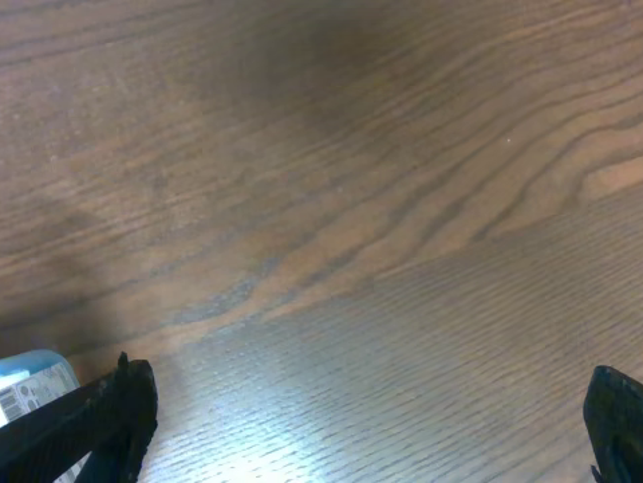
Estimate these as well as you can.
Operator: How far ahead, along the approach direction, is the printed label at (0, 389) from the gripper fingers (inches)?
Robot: about 3.3 in
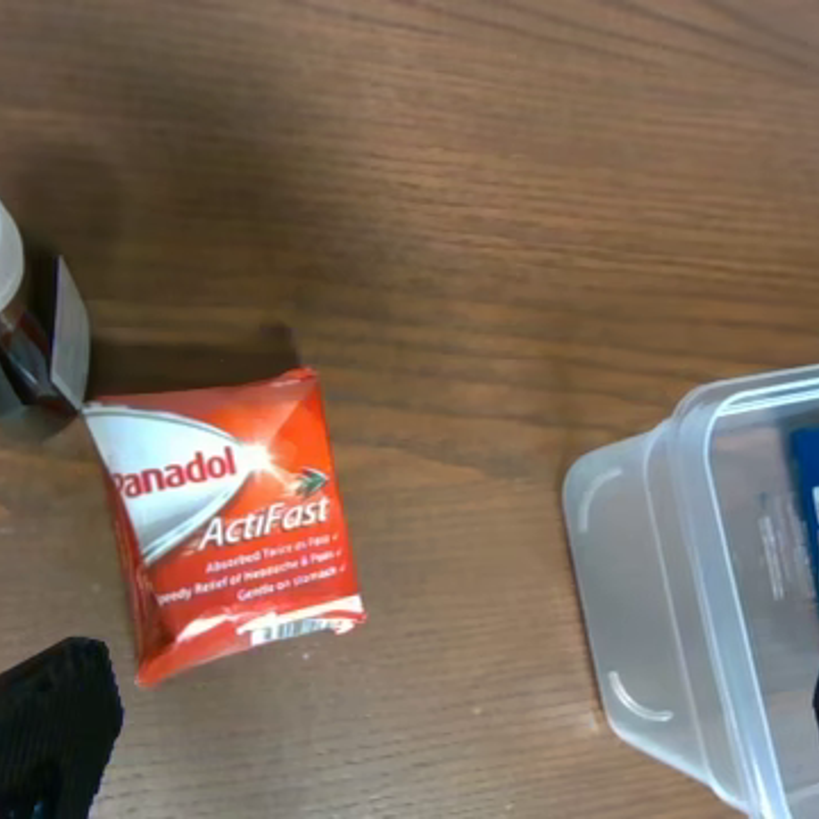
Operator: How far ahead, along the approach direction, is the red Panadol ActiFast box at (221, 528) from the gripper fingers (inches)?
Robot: about 4.1 in
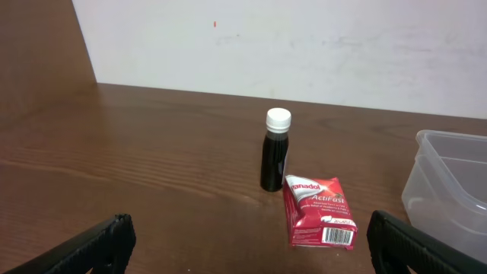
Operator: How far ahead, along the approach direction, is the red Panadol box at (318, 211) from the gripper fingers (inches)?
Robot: about 5.2 in
